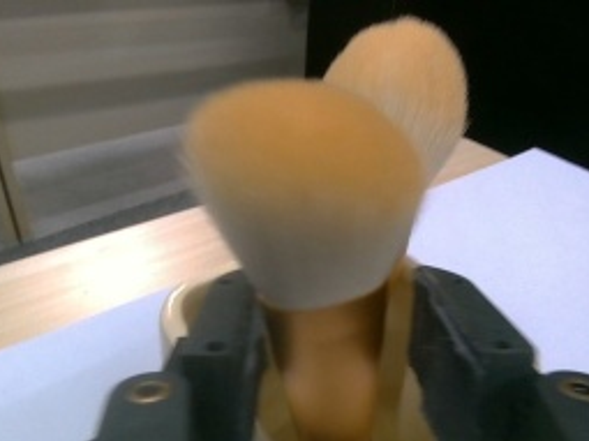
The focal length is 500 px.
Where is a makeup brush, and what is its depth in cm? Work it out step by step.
Location: (398, 63)
Edges: (359, 32), (461, 133)
Size in the image = √((461 - 359)² + (133 - 32)²) = 144 px
True size ≈ 4.1 cm
Distance from the camera = focal length · true size / size in the image = 500 · 4.1 / 144 = 14.2 cm
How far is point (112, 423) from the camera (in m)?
0.065
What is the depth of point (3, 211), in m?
1.306
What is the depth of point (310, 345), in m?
0.101
